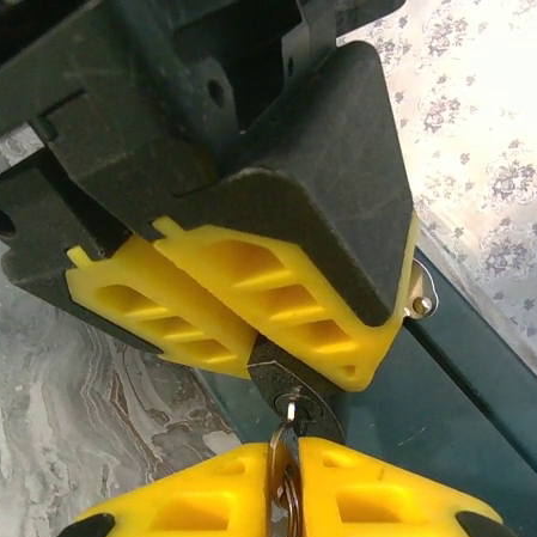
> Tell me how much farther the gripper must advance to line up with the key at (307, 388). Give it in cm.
0.9 cm
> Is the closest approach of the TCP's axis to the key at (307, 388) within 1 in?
yes
